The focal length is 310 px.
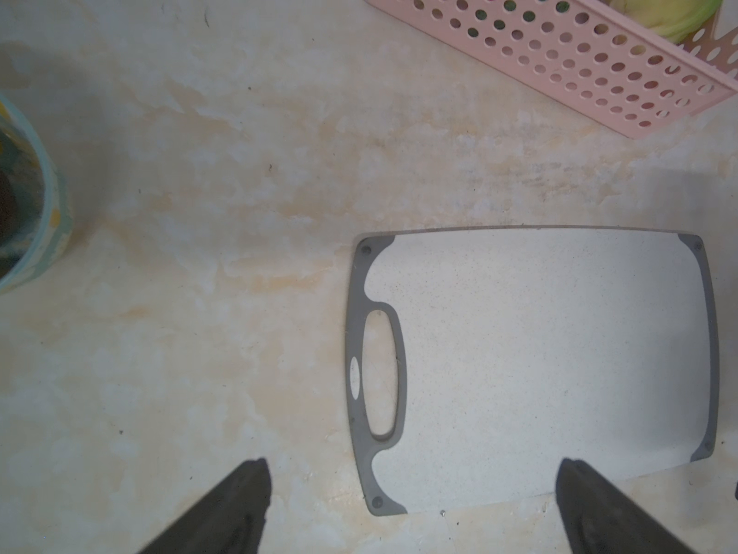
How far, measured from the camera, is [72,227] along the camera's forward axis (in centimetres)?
20.4

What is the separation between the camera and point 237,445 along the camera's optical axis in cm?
22.2

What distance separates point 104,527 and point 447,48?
0.40 metres

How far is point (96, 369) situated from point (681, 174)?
0.50 m

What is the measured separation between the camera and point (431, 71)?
249 millimetres

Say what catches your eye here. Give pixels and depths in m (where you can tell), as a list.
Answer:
- pink basket [597,72]: 0.213 m
- patterned bowl [23,215]
- board [550,359]: 0.244 m

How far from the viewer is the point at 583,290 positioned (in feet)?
0.82

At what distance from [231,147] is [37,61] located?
123mm

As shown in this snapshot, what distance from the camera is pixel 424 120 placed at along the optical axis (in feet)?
0.81

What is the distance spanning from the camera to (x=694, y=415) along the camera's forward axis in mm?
255

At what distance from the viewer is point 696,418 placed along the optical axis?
255 millimetres

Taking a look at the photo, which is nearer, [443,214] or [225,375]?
[225,375]

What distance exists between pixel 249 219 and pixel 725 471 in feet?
1.56

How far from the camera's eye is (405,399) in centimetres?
23.2

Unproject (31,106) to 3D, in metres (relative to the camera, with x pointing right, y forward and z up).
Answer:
(-0.213, 0.222, 0.101)

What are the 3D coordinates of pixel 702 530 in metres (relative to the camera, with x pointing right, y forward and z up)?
(0.313, 0.253, -0.222)
